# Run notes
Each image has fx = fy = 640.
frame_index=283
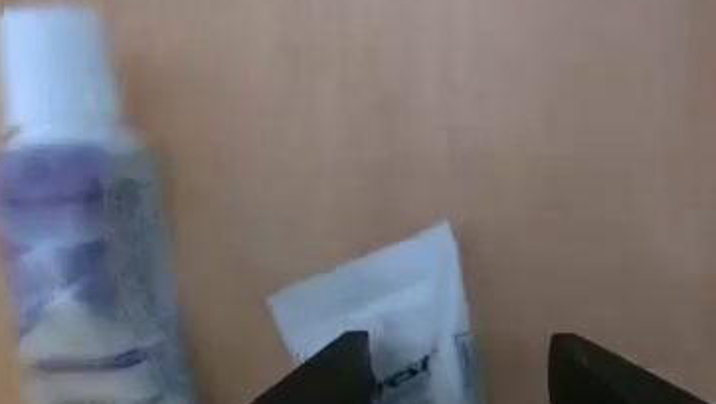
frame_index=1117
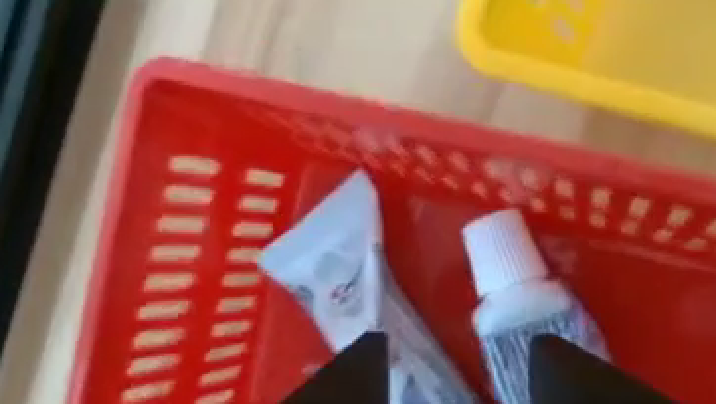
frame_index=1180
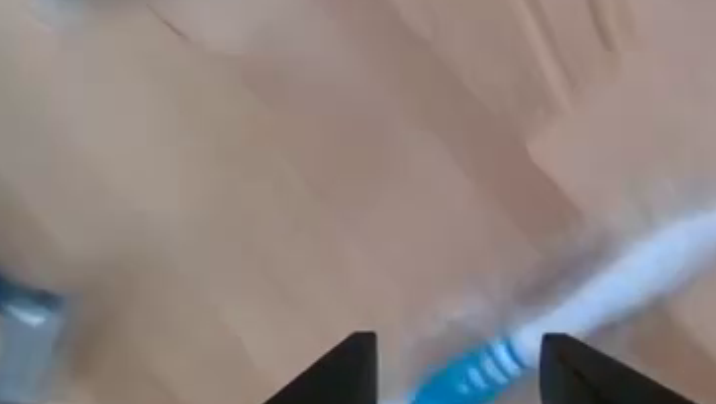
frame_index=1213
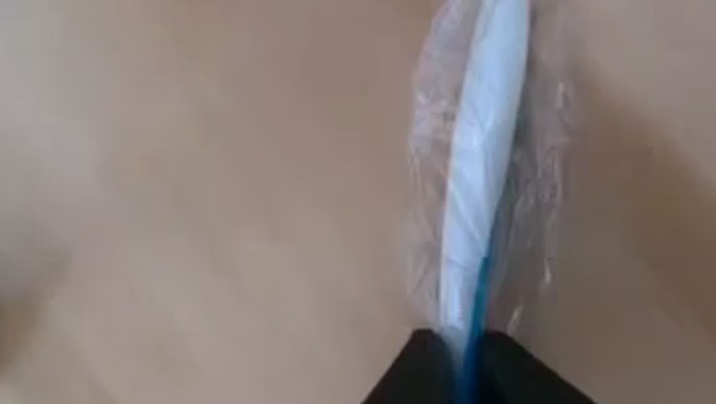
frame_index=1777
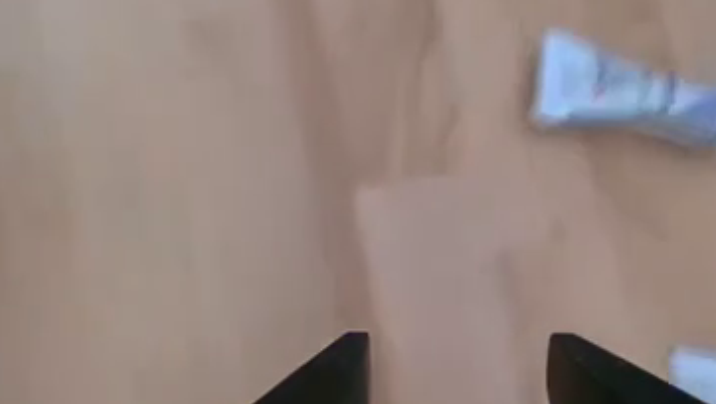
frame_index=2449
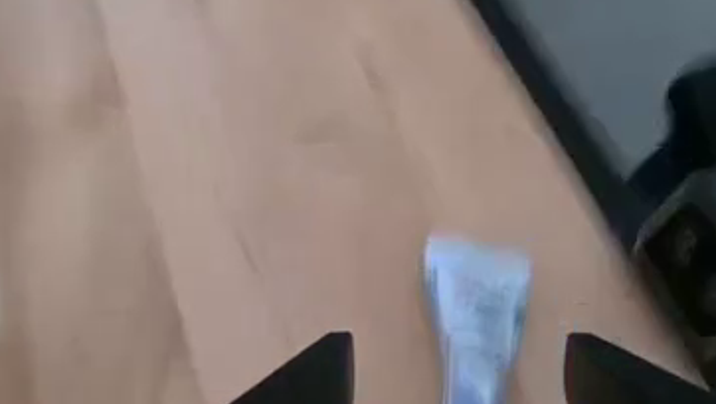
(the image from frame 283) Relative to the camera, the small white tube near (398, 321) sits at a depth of 4.4 inches.
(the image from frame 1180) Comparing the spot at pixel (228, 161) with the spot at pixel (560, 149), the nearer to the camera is the spot at pixel (560, 149).
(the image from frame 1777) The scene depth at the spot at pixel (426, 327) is 8.8 inches.
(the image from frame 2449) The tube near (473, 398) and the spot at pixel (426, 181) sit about 3.5 inches from each other.
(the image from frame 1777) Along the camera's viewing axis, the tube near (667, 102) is 8.9 inches out.
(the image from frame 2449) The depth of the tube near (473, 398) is 6.8 inches.
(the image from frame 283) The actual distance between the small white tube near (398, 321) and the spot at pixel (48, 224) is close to 2.3 inches.
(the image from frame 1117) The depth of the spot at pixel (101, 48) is 8.4 inches.
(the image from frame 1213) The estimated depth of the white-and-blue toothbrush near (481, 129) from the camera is 3.7 inches.
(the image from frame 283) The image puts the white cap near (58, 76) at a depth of 4.0 inches.
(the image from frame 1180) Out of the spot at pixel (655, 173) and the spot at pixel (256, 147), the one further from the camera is the spot at pixel (256, 147).
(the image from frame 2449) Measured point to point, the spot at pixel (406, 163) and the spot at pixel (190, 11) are 4.6 inches apart.
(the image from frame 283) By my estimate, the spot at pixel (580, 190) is 4.4 inches from the camera.
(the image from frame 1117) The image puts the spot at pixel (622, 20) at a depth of 5.9 inches.
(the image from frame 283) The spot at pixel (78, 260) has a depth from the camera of 3.9 inches.
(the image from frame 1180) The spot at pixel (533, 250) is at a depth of 6.4 inches.
